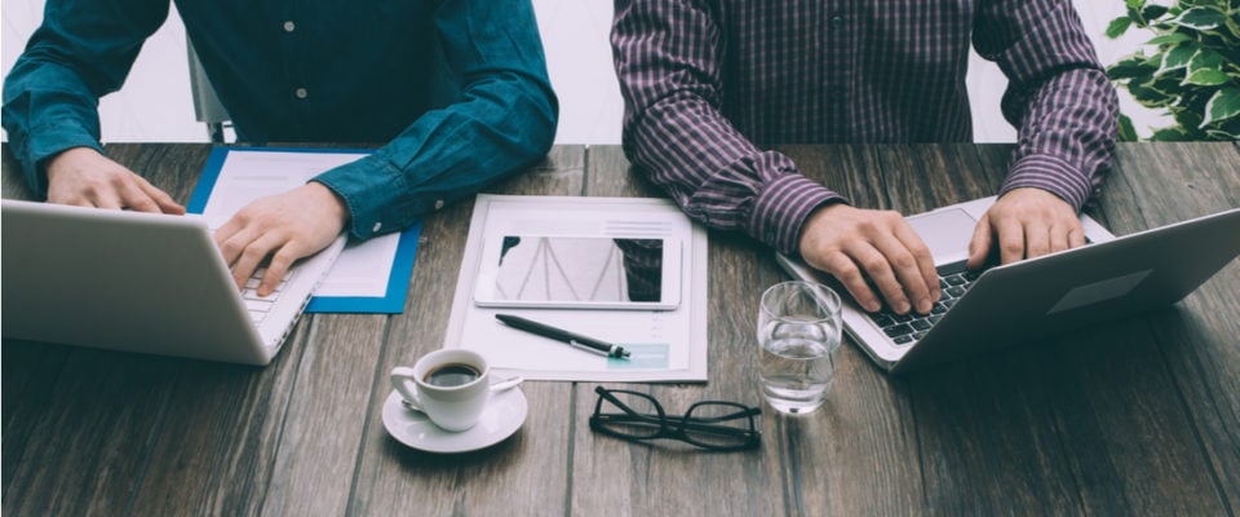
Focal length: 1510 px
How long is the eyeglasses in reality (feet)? 0.5 ft
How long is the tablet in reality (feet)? 0.6 ft
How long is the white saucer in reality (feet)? 0.4 ft
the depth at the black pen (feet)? 4.4 ft
